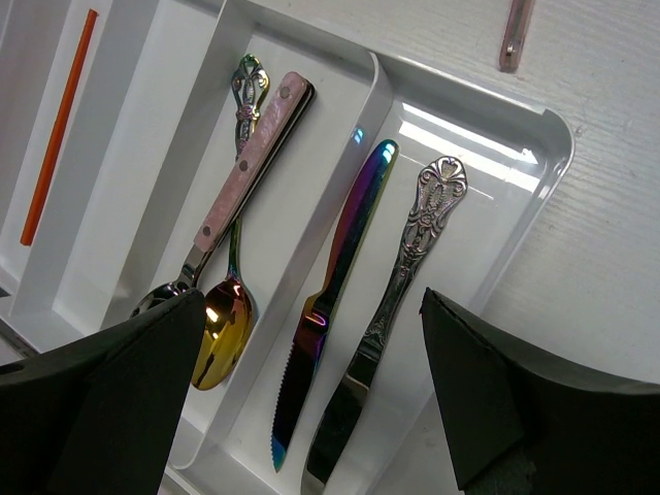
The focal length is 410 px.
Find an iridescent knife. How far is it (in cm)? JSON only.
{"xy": [361, 203], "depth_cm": 23.0}
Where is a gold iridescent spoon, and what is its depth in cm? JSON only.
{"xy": [230, 303], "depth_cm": 24.5}
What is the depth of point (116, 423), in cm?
8.8
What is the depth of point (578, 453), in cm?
5.9
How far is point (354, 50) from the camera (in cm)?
20.3
